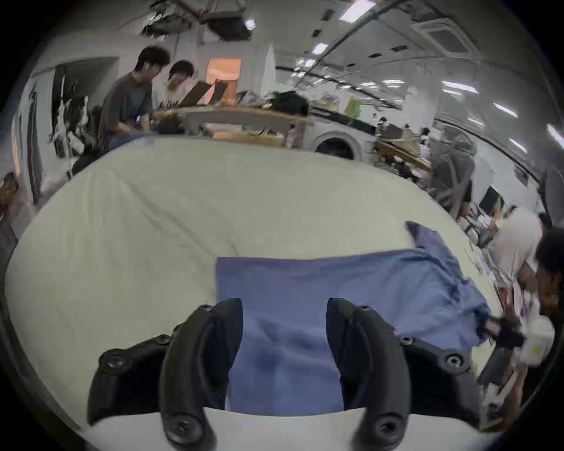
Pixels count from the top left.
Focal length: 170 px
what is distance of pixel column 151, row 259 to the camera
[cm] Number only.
19.8

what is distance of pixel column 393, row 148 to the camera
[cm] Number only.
110.5

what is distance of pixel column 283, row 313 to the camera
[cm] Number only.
18.8

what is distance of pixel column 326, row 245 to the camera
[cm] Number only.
30.2

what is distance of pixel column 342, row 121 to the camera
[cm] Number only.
102.8

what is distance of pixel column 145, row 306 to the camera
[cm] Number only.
14.7

